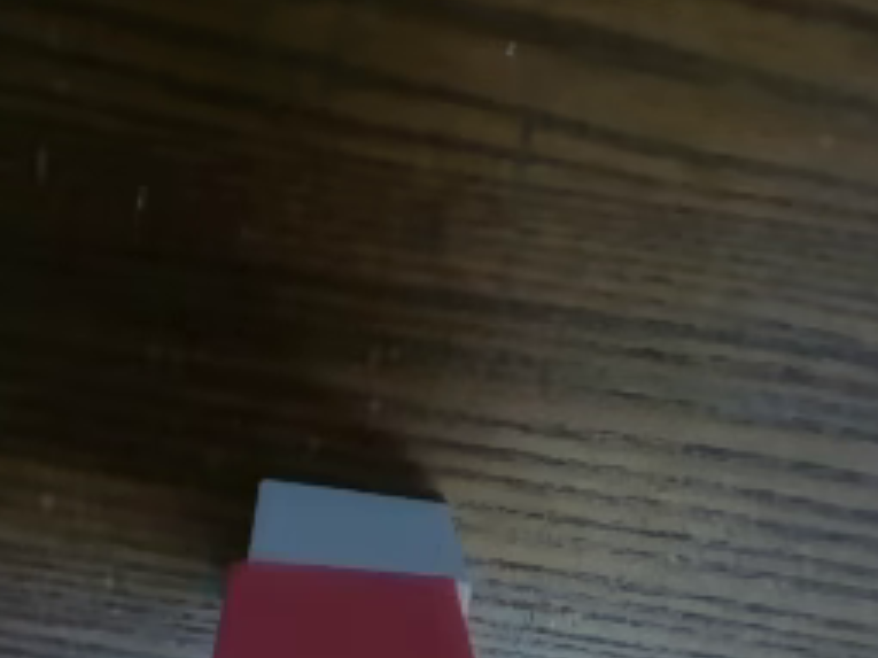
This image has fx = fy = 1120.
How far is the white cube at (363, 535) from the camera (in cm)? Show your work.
Physical size ≈ 2.6 cm
Edge pixels: (261, 512), (462, 558)
Size in the image = √((462 − 261)² + (558 − 512)²) = 206 px
Depth = focal length × physical size ÷ size in the image = 1120 × 2.6 ÷ 206 = 14.1 cm
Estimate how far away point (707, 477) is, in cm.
15.1
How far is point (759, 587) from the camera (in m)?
0.155
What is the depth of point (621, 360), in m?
0.147
